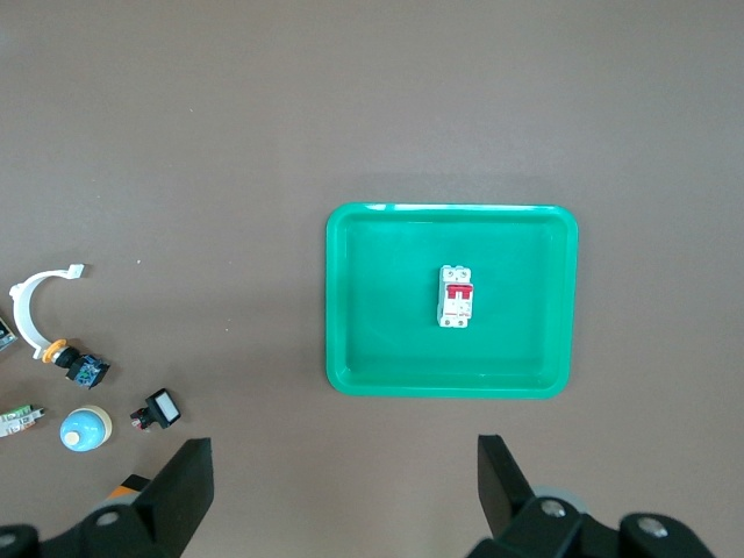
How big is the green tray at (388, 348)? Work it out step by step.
Real size ~ 33.3 cm
Opposite edges: (327, 299), (573, 302)
Size in pixels = sqrt((573 - 327)**2 + (302 - 299)**2) = 246 px
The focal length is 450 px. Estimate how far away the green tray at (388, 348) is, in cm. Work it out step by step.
Distance from the camera = focal length * real size / size in pixels = 450 * 33.3 / 246 = 60.9 cm
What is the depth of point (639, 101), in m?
0.592
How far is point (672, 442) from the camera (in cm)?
64.6
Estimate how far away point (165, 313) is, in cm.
64.9
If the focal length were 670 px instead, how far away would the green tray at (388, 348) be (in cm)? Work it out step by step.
Distance from the camera = focal length * real size / size in pixels = 670 * 33.3 / 246 = 90.7 cm
